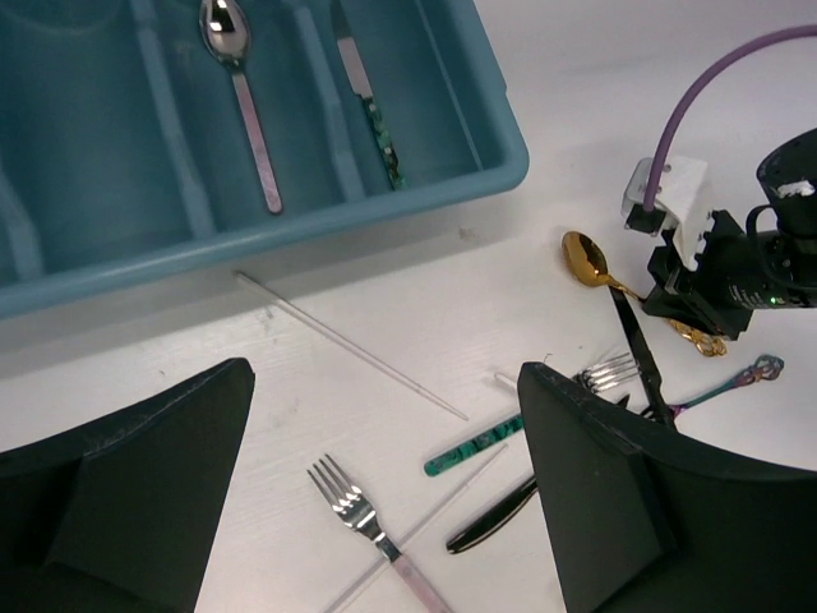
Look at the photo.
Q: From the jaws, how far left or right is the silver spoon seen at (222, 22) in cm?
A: 15.5 cm left
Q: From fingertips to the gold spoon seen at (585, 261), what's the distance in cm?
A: 36.8 cm
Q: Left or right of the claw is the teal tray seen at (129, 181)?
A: left
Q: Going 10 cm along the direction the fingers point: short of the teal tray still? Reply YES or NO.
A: YES
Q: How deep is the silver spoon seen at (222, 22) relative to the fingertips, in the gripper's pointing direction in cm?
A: 38.9 cm
